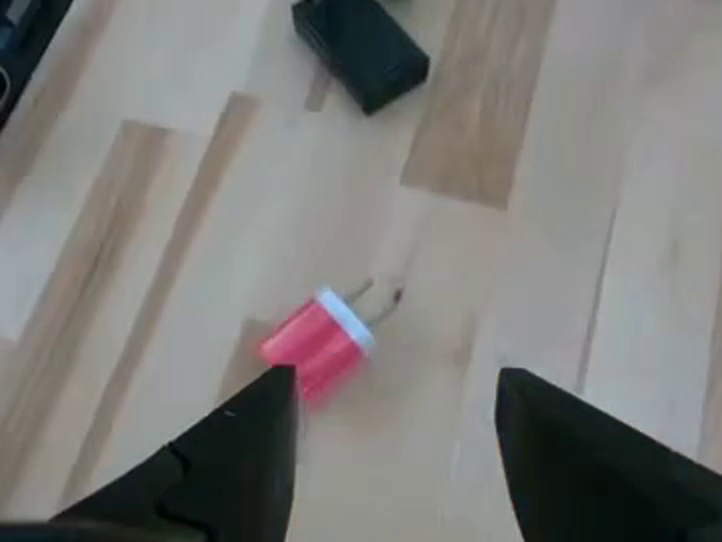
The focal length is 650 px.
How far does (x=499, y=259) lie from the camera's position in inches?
10.62

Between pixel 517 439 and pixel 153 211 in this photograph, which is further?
pixel 153 211

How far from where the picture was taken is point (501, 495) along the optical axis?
0.237m

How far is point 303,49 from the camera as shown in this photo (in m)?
0.310

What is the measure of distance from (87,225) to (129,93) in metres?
0.069

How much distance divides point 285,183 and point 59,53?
0.445 feet

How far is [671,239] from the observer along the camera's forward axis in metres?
0.272

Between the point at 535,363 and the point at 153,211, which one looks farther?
the point at 153,211

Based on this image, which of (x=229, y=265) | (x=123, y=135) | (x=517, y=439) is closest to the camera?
(x=517, y=439)

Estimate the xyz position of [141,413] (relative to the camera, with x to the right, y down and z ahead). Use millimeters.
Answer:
(-86, 55, 249)

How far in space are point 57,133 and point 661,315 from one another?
0.273m

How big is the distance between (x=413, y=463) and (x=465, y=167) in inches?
5.00

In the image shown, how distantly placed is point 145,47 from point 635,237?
9.46 inches

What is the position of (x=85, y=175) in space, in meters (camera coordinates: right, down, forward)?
(-0.124, -0.043, 0.288)

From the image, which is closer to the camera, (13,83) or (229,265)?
(229,265)

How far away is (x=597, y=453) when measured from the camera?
0.075 metres

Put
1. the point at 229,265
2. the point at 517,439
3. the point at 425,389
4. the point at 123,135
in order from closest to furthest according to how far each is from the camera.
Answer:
the point at 517,439 < the point at 425,389 < the point at 229,265 < the point at 123,135

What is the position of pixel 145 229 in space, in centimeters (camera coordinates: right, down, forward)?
(-9.3, -1.8, 27.7)

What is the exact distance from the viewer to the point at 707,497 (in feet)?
0.214

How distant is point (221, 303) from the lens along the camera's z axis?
26.5 cm

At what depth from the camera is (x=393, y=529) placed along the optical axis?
0.233m

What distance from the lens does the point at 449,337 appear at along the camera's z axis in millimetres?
258

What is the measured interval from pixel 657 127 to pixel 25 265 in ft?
0.921
